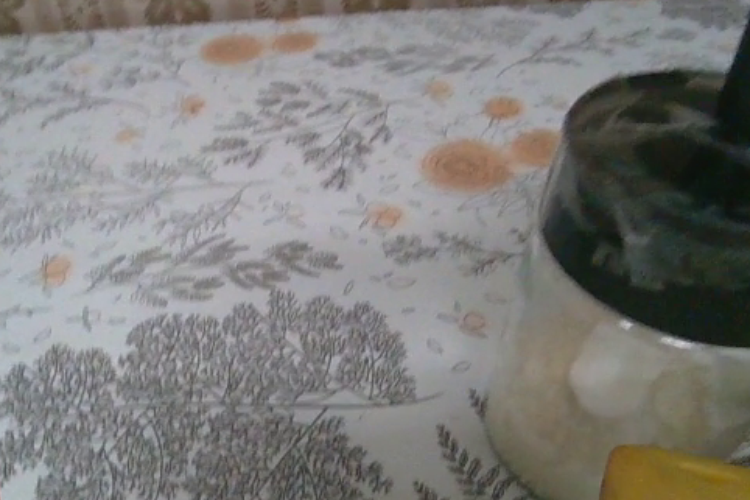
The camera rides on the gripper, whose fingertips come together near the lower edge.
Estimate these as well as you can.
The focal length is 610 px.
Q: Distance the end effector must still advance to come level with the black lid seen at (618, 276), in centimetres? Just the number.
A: 3.3
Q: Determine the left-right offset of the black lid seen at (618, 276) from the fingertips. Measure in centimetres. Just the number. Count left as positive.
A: -6.2
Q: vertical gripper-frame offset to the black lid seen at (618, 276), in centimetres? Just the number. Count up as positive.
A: 1.8
